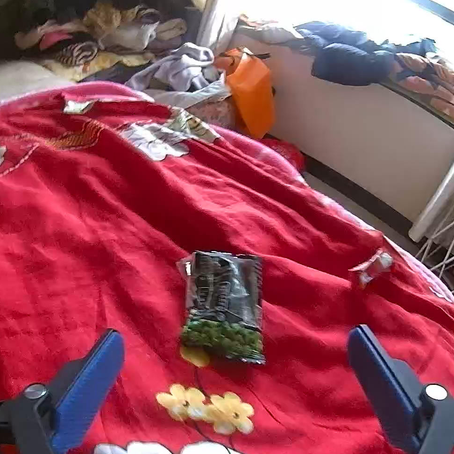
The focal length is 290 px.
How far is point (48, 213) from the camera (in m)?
0.204
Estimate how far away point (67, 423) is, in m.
0.061
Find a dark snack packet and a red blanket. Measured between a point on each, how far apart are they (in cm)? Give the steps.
Dark snack packet: pixel (225, 307), depth: about 17.2 cm
Red blanket: pixel (55, 239), depth: about 18.7 cm
Difference across the image: about 13.6 cm
Depth difference = 18.7 - 17.2 = 1.5 cm
Distance = sqrt(difference across the image^2 + depth difference^2) = sqrt(13.6^2 + 1.5^2) = 13.7 cm
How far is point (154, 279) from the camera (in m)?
0.189
